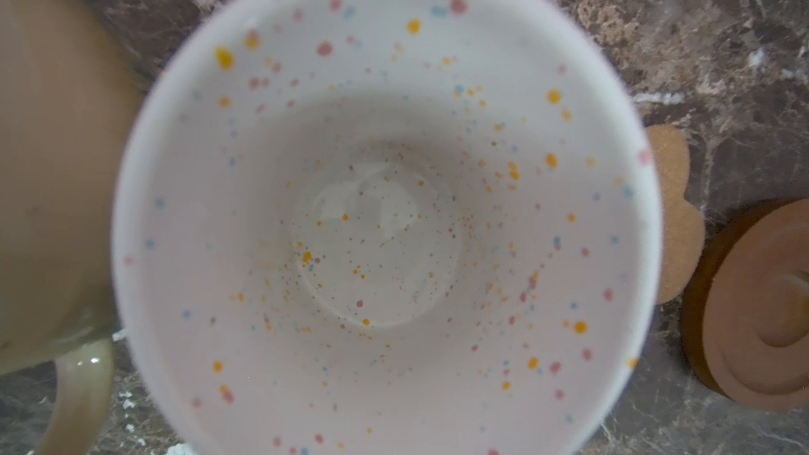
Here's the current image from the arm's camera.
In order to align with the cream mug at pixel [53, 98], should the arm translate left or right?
For the cream mug at pixel [53, 98], it's left.
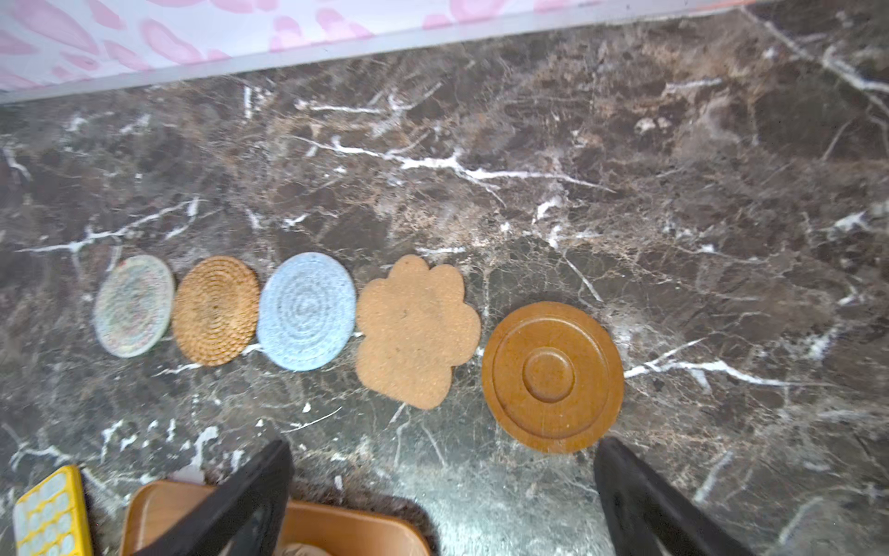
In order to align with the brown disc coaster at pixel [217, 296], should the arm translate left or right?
For the brown disc coaster at pixel [217, 296], it's left.
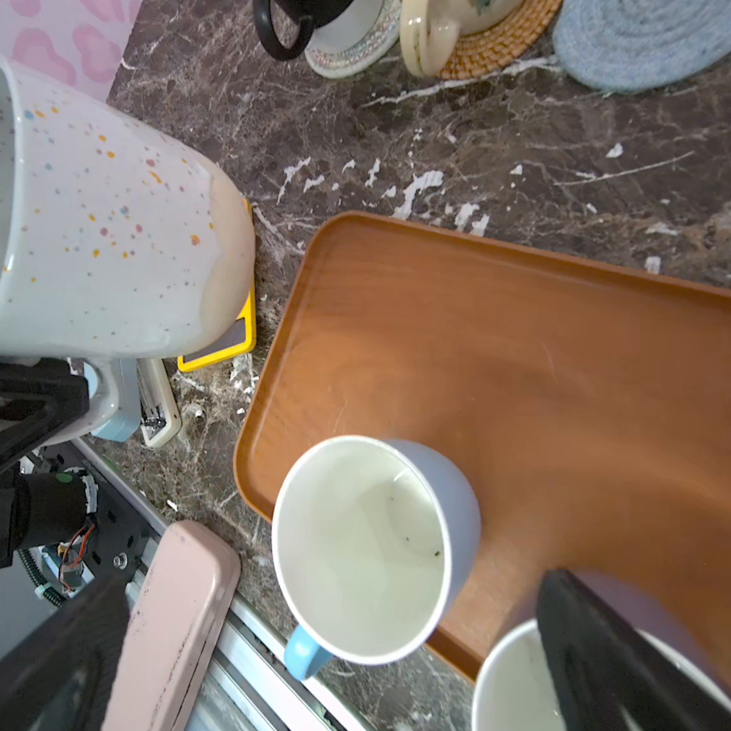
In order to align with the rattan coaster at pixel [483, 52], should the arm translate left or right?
For the rattan coaster at pixel [483, 52], it's right.
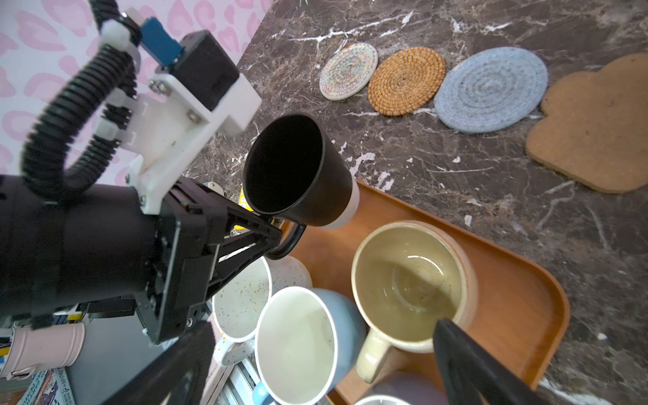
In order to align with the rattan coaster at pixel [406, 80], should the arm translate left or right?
For the rattan coaster at pixel [406, 80], it's right.
